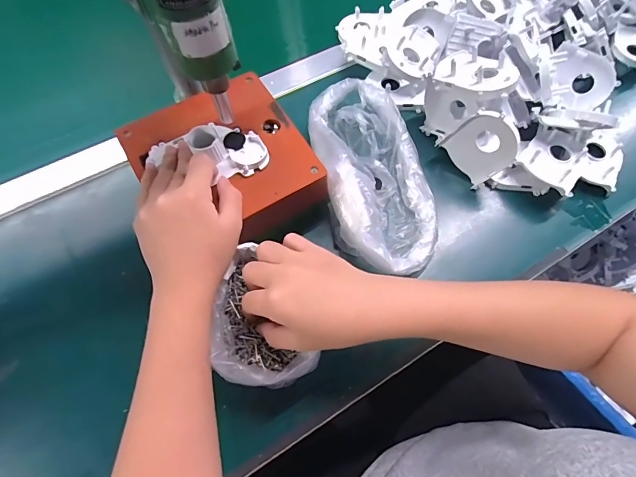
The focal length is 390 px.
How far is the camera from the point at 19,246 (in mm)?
420

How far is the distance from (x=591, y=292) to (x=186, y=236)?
32.6 centimetres

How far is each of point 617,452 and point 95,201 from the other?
502 mm

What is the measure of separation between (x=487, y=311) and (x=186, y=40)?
0.28 meters

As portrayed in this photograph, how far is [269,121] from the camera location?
0.39 metres

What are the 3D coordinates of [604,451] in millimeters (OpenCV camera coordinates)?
(171, 128, 216)

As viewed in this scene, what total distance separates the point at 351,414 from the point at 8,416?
14.72 inches

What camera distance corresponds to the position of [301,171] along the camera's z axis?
1.199ft

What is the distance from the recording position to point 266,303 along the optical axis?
285mm

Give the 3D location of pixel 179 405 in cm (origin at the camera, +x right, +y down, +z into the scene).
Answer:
(-9.3, 11.4, 27.3)

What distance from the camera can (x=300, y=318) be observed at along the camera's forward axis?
27.7 centimetres

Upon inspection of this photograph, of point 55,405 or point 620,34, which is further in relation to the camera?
point 620,34

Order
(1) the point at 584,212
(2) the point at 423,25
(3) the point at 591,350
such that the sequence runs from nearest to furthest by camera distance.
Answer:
(3) the point at 591,350
(1) the point at 584,212
(2) the point at 423,25

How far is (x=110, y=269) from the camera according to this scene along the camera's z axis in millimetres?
422

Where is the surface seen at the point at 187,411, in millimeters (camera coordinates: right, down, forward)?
(-89, 119, 275)

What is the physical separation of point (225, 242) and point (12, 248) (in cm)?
25.3

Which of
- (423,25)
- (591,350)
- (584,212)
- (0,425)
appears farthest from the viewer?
(423,25)

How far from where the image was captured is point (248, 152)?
36.7 cm

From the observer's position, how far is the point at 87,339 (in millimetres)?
395

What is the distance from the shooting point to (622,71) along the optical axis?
48.8 centimetres

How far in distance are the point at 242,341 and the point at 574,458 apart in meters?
0.25

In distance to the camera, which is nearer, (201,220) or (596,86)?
(201,220)
